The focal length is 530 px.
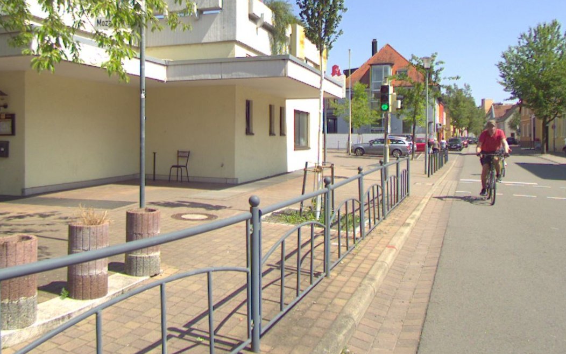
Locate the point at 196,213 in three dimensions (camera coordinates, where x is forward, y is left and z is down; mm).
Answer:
(9078, 1490, 605)

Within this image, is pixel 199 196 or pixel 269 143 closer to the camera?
pixel 199 196

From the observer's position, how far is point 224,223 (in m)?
8.20

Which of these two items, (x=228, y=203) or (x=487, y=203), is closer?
(x=228, y=203)

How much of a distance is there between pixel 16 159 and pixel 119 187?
2.55 meters

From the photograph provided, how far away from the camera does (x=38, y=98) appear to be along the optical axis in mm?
11400

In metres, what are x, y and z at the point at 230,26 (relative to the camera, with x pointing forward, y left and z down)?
(14.50, 1.45, -4.01)

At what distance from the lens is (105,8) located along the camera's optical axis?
4.32 m

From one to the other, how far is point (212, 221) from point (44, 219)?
8.86ft

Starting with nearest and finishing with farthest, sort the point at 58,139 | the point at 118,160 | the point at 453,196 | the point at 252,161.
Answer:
1. the point at 58,139
2. the point at 453,196
3. the point at 118,160
4. the point at 252,161

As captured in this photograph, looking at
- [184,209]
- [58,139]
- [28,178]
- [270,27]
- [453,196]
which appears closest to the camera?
[184,209]

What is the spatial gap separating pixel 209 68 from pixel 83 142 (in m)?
3.72

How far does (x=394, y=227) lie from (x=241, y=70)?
5.48 m

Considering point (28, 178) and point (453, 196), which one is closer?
point (28, 178)

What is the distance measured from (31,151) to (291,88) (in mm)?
7967

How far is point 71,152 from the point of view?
12.5 metres

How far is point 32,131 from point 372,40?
62.8 m

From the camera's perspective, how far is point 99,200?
10.4 meters

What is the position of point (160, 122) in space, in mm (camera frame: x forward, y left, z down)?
(15334, 3620, -1525)

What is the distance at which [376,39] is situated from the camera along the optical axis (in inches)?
2739

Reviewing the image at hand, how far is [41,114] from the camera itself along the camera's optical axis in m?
11.5

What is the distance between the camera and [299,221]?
868cm

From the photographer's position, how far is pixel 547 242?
8.38m
